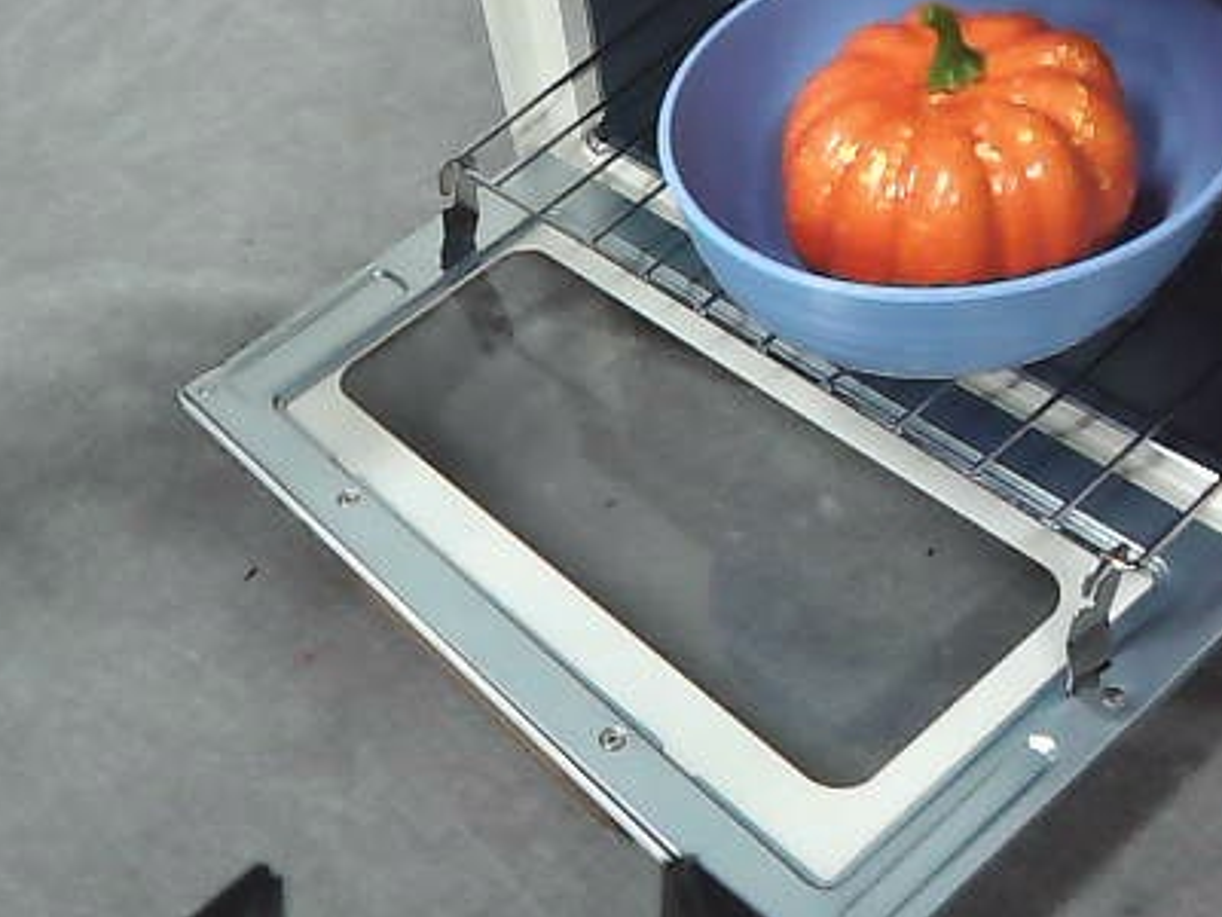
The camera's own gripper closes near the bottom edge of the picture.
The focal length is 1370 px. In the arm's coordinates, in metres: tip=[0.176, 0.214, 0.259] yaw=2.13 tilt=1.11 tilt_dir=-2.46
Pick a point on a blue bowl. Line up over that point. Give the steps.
Blue bowl: pixel (1183, 59)
Spot straight below the gripper: below the image
Offset right in the image ≈ 0.147 m
Offset up in the image ≈ 0.238 m
Image right, in the arm's axes = (cos(yaw), sin(yaw)) = (cos(2.13), sin(2.13)) = (-0.531, 0.848)
Image up, in the arm's axes = (-sin(yaw), cos(yaw)) = (-0.848, -0.531)
Move = offset right * image right + offset up * image up = 0.147 * (-0.531, 0.848) + 0.238 * (-0.848, -0.531) = (-0.280, -0.002) m
Goal = tip + move = (0.176, 0.214) + (-0.280, -0.002) = (-0.104, 0.212) m
Length of the move = sqrt((-0.280)^2 + (-0.002)^2) = 0.280 m
Already lined up (within 0.02 m)? 0.280 >= 0.02, so no
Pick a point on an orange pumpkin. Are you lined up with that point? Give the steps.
Orange pumpkin: pixel (960, 151)
Spot straight below the gripper: below the image
Offset right in the image ≈ 0.094 m
Offset up in the image ≈ 0.221 m
Image right, in the arm's axes = (cos(yaw), sin(yaw)) = (cos(2.13), sin(2.13)) = (-0.531, 0.848)
Image up, in the arm's axes = (-sin(yaw), cos(yaw)) = (-0.848, -0.531)
Move = offset right * image right + offset up * image up = 0.094 * (-0.531, 0.848) + 0.221 * (-0.848, -0.531) = (-0.237, -0.038) m
Goal = tip + move = (0.176, 0.214) + (-0.237, -0.038) = (-0.061, 0.176) m
Length of the move = sqrt((-0.237)^2 + (-0.038)^2) = 0.240 m
Lined up (within 0.02 m)? 0.240 >= 0.02, so no
